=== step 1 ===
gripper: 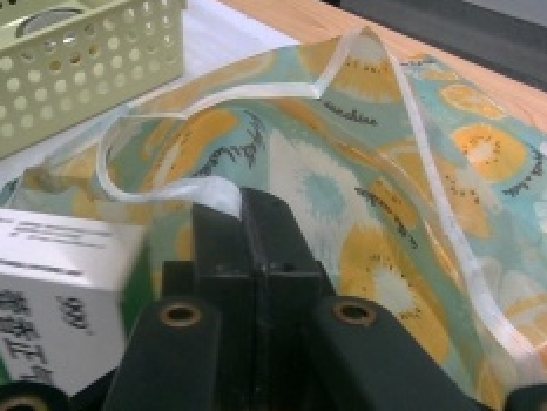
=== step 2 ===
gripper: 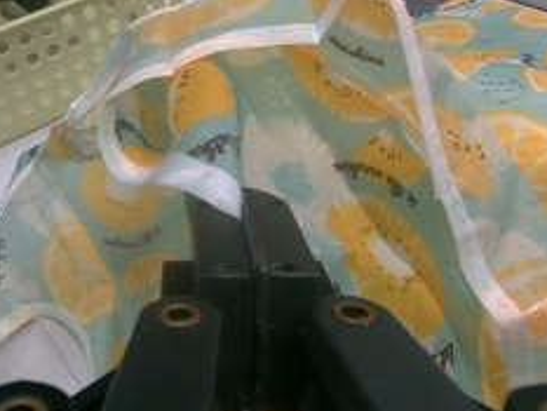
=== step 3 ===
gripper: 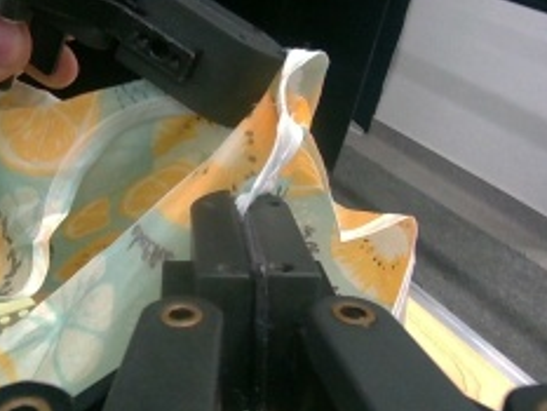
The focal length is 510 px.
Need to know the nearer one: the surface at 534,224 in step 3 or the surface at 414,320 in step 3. surface at 414,320 in step 3
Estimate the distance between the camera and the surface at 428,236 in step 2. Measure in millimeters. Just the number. 171
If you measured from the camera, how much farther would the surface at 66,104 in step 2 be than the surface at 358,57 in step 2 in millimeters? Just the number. 177
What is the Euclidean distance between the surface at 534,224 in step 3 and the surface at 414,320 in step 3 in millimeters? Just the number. 1362
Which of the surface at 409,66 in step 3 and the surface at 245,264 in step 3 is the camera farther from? surface at 409,66 in step 3
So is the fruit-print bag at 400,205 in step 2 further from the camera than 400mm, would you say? no
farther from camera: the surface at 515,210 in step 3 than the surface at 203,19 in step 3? yes
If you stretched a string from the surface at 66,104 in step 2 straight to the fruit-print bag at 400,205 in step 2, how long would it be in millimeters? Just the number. 264
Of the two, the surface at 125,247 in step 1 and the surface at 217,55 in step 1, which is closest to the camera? surface at 125,247 in step 1
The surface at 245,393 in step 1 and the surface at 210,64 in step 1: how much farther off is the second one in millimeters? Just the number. 337
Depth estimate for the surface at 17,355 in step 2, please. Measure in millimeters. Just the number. 229
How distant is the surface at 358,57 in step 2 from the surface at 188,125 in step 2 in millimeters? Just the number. 61
